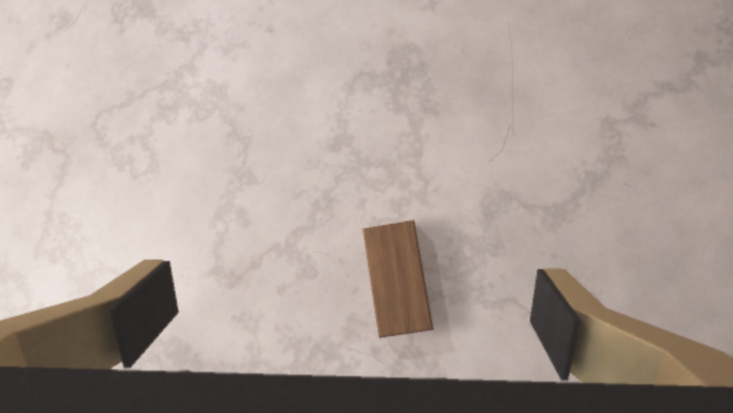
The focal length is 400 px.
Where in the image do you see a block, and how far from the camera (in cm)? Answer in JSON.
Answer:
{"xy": [397, 279], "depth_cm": 25.0}

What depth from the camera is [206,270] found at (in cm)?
28.8

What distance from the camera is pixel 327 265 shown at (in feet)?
0.906

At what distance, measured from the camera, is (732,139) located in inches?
9.85

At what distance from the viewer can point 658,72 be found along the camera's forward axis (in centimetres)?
26.4

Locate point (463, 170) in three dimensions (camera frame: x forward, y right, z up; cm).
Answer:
(27.3, 6.7, 2.5)

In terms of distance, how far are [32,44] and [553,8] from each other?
419mm

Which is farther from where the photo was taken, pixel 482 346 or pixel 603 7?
pixel 603 7

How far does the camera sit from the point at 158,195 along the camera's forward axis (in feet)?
0.996

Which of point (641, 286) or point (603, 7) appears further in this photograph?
point (603, 7)

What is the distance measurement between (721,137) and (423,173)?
19.5 cm

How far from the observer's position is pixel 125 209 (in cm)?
30.6

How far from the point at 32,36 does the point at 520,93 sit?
399 millimetres

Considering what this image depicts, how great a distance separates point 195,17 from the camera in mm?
325

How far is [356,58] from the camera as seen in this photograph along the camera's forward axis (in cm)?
29.8

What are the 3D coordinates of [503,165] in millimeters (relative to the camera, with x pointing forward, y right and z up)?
(269, 94, 28)

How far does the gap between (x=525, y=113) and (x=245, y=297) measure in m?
0.232
